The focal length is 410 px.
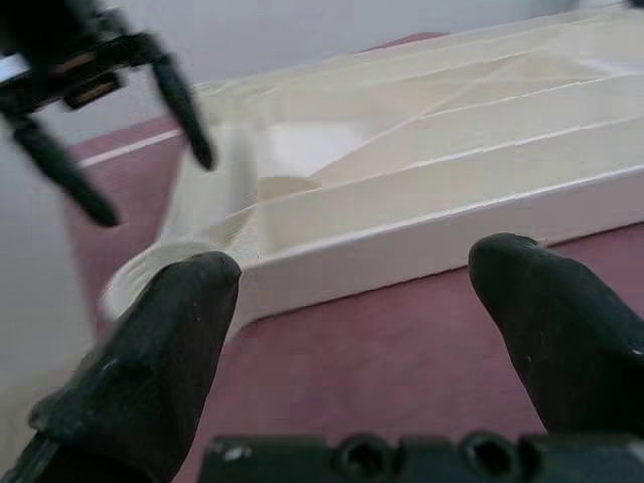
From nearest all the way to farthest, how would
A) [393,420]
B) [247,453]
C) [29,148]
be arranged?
[247,453] < [393,420] < [29,148]

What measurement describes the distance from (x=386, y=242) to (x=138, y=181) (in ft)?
0.90

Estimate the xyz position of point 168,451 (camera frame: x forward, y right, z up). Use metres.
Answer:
(0.066, -0.025, -0.035)

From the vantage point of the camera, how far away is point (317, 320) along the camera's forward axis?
18.7cm

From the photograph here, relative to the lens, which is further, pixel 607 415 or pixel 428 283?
pixel 428 283

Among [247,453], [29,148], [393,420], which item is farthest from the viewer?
[29,148]

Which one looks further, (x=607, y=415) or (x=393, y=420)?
(x=393, y=420)

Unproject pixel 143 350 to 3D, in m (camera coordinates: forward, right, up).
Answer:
(0.061, -0.027, -0.017)

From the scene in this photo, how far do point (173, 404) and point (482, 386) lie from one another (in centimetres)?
12.0

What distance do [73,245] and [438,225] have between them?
0.783ft

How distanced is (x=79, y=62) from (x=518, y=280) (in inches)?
8.15

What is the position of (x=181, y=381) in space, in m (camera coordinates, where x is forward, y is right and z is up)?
(0.069, -0.024, -0.025)

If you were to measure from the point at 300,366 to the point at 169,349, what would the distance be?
10.9 centimetres

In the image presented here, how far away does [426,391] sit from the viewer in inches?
5.90

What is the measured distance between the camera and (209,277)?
0.09 metres

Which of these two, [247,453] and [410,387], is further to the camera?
[410,387]

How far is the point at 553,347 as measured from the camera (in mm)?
73

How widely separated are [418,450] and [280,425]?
110 mm

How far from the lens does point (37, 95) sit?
0.19m

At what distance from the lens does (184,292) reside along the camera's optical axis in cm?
7.6

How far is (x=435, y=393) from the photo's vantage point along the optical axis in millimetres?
149

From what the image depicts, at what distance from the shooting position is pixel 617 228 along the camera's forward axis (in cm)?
20.3

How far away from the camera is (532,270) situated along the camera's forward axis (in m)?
0.08
